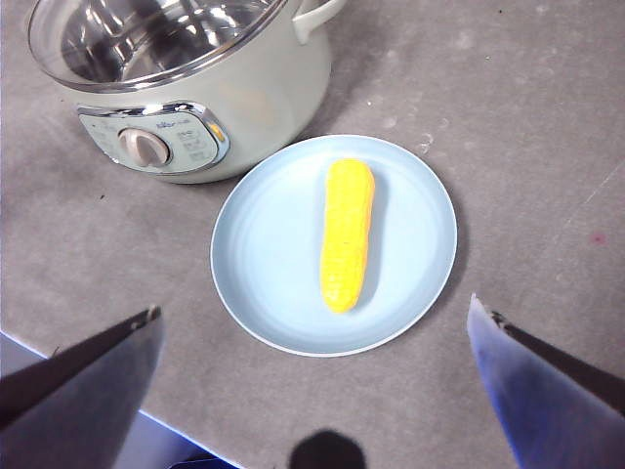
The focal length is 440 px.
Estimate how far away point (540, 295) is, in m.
0.321
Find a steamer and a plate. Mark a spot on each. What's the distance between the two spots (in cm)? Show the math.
Steamer: at (243, 107), depth ≈ 35.2 cm
Plate: at (264, 253), depth ≈ 37.8 cm
Gap in the image plane ≈ 11.8 cm
Depth gap = 37.8 − 35.2 = 2.6 cm
Distance = √(gap in the image plane² + depth gap²) = √(11.8² + 2.6²) = 12.1 cm
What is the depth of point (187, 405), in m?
0.333
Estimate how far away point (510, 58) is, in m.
0.435
